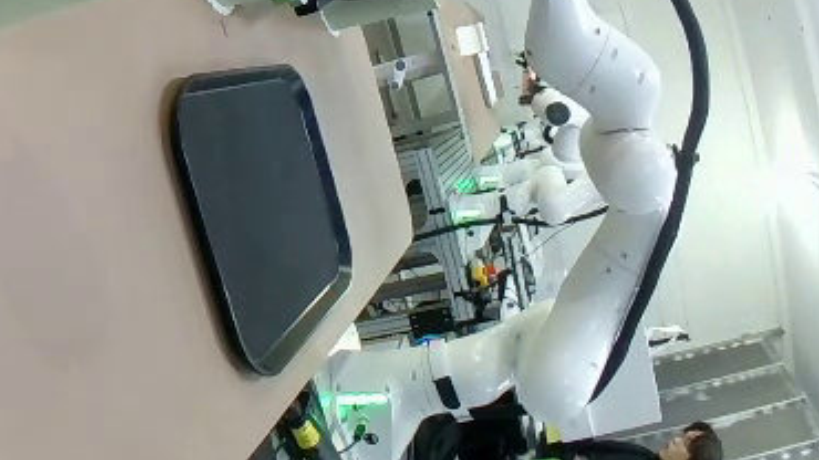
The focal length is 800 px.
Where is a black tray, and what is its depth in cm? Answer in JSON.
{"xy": [251, 153], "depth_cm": 75.0}
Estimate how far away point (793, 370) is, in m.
4.621
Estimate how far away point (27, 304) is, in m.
0.425
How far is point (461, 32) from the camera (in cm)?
266.8
